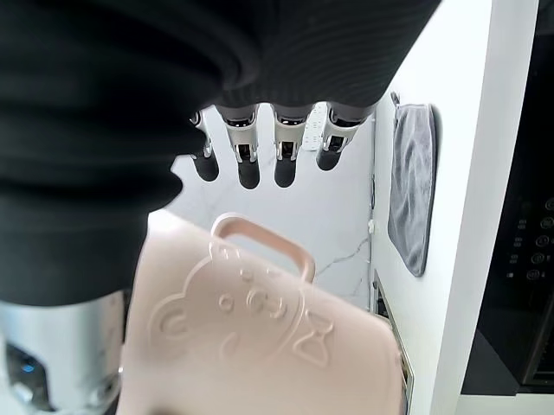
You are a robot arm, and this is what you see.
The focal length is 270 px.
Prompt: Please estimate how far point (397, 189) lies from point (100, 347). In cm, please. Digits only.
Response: 65.9

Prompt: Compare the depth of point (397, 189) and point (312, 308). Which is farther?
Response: point (397, 189)

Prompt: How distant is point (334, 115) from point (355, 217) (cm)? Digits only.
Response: 87.0

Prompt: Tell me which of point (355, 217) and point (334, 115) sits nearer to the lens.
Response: point (334, 115)

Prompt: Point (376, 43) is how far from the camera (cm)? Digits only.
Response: 6.6

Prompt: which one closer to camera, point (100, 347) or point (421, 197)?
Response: point (100, 347)

